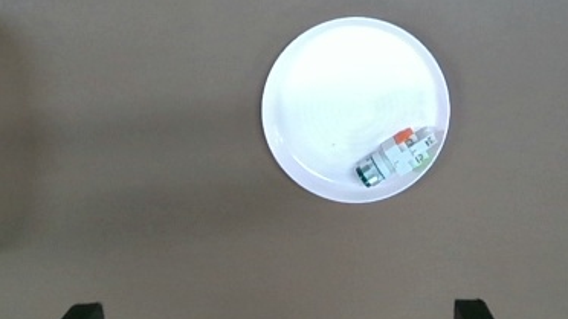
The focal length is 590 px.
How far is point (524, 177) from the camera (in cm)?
60.0
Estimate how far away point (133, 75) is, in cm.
60.2
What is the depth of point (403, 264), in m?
0.616
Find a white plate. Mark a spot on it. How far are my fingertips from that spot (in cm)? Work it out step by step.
Where the fingertips would meet: pixel (280, 312), depth ≈ 16.4 cm
White plate: pixel (355, 83), depth ≈ 59.1 cm
Ahead = object depth - fingertip depth = 59.1 - 16.4 = 42.7 cm
Right of the fingertips ≈ 4.6 cm
Down from the fingertips ≈ -7.4 cm
Straight-line distance = √(ahead² + right² + down²) = √(42.7² + 4.6² + (-7.4)²) = 43.6 cm
